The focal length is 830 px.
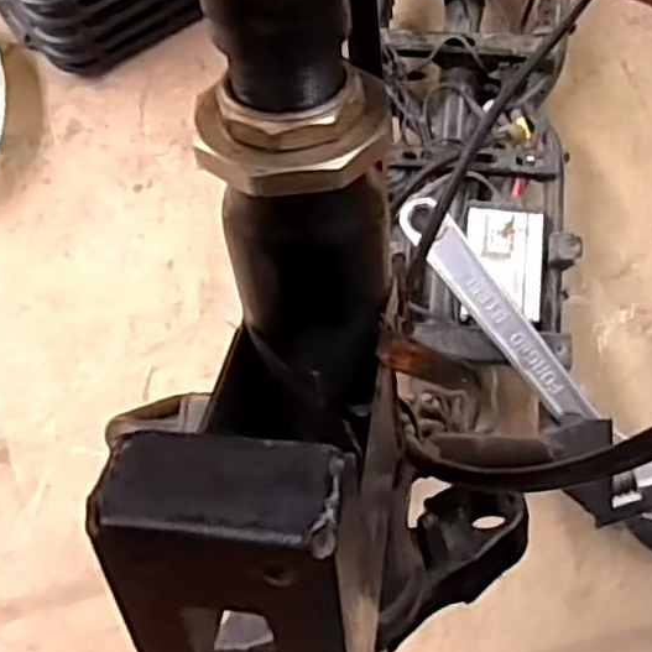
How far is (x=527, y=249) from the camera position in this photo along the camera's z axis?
2.396 feet

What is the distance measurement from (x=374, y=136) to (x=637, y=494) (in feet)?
1.926

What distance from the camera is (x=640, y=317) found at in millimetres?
766

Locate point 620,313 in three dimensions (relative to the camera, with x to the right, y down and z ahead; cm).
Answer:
(28.4, -1.1, 76.9)

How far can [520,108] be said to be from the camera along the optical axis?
0.803 m

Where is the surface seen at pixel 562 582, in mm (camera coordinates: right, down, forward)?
(202, 214, 708)

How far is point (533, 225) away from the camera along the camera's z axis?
732 mm

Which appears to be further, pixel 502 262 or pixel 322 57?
pixel 502 262

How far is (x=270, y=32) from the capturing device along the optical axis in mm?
160

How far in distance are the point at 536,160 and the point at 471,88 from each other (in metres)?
0.103

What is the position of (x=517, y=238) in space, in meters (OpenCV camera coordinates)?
(0.175, -0.080, 0.732)

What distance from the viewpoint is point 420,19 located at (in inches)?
36.89

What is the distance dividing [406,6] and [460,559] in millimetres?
712

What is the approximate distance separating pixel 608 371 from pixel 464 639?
264mm

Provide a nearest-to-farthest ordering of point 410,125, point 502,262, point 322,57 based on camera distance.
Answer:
point 322,57, point 502,262, point 410,125

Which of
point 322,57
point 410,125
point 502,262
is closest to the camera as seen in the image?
point 322,57

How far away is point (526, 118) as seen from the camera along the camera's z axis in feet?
2.571

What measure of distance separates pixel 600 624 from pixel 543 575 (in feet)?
0.191

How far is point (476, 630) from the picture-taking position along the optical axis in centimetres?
71.5

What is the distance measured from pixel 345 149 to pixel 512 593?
61.7 cm

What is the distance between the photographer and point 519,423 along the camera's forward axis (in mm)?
748
